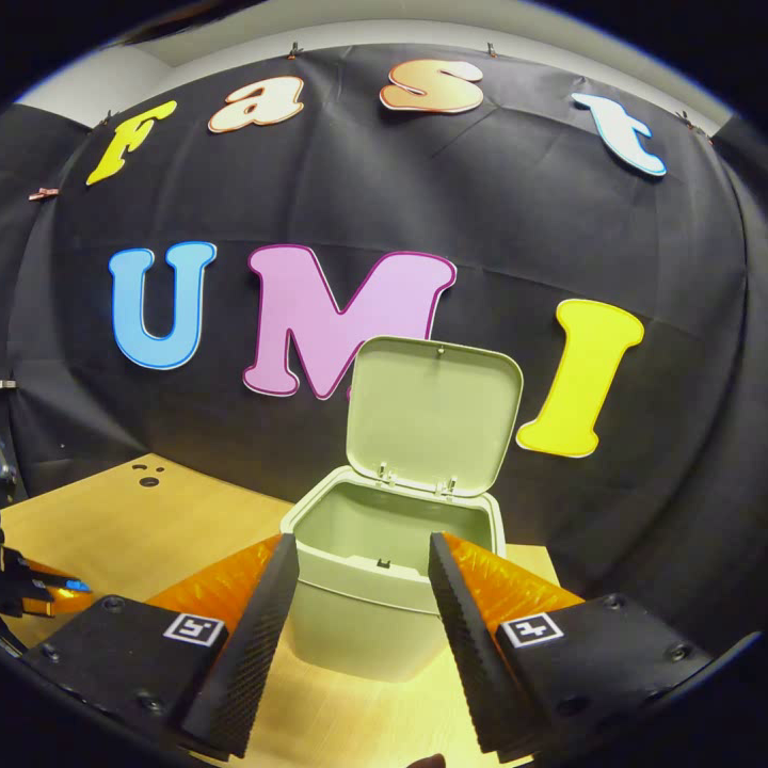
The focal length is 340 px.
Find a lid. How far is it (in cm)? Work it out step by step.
Pixel: (436, 387)
Opposite edges: (350, 400), (511, 431)
Size in the image = √((511 - 350)² + (431 - 400)²) = 164 px
Physical size ≈ 18.9 cm
Depth = focal length × physical size / size in the image = 340 × 18.9 / 164 = 39.2 cm
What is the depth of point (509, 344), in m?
0.48
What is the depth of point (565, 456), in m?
0.51
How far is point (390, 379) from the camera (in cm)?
38.0
